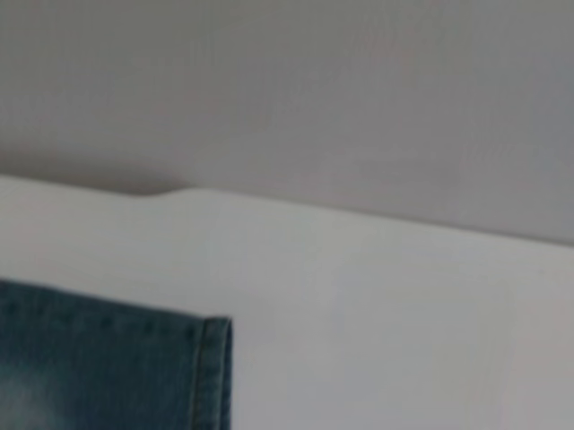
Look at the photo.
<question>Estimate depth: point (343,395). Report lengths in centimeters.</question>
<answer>Looks like 38.4cm.</answer>
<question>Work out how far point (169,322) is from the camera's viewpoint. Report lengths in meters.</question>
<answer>Approximately 0.397m.</answer>
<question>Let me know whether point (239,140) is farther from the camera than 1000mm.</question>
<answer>No</answer>
